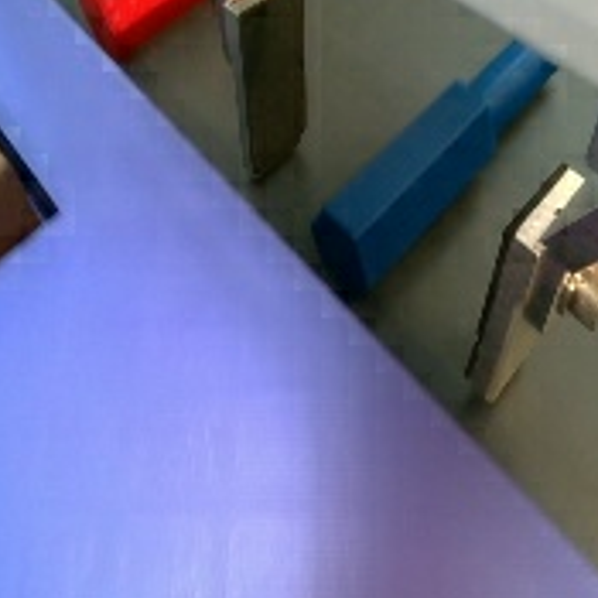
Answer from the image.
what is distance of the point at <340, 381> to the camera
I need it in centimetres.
~7.6 cm.

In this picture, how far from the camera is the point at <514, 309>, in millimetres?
~108 mm.

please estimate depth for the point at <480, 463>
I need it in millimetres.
~69 mm.

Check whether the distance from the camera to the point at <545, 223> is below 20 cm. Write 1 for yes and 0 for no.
1

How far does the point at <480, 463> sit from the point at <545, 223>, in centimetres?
~4.9 cm.

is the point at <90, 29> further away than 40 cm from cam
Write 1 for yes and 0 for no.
0

